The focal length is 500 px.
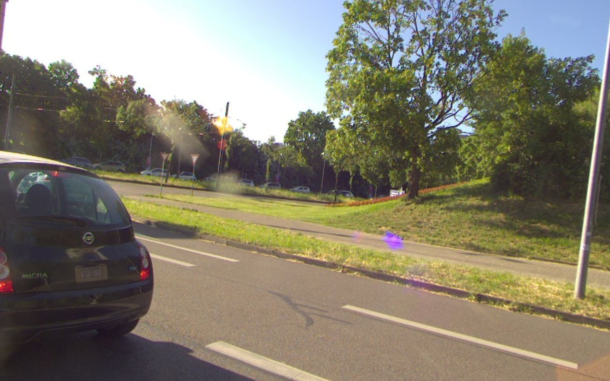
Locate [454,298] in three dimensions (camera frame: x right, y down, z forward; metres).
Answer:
(2.77, 1.93, 9.42)

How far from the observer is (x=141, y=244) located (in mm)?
4463

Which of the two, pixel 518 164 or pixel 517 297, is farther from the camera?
pixel 518 164

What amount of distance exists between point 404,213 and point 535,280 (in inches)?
466

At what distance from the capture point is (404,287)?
981cm

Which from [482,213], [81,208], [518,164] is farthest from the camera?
[518,164]

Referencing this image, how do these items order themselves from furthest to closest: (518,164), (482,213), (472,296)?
(518,164)
(482,213)
(472,296)

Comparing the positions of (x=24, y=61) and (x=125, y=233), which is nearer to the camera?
(x=125, y=233)

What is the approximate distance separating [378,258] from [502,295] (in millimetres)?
3413

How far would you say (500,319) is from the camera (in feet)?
26.3

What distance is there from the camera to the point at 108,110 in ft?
245

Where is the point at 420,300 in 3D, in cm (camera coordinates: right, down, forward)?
(199, 182, 870)

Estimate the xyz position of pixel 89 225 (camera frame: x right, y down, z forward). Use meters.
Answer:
(-1.68, 0.26, 3.85)

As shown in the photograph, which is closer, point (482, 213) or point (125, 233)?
point (125, 233)

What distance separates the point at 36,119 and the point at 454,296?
65370mm

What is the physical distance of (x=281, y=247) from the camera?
12.2m

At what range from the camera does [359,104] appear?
20513 millimetres

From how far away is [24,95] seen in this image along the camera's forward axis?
61.8 meters

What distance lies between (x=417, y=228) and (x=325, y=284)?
12343 mm

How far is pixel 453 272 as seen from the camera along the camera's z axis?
1123 cm

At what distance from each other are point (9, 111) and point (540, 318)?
6800 centimetres

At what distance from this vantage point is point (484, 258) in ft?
49.0

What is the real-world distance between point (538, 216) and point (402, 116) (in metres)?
6.25
